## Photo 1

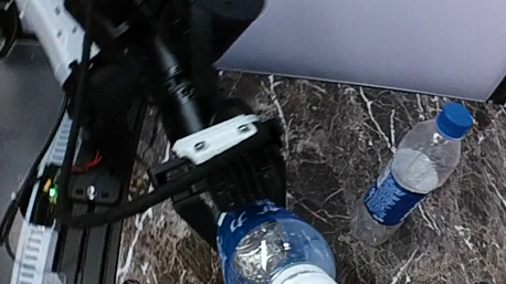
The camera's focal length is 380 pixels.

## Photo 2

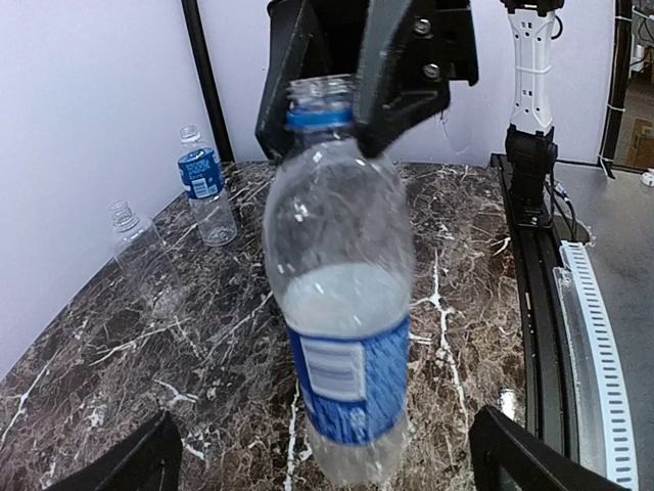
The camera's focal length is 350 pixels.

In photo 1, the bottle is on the right.
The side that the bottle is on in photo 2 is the left.
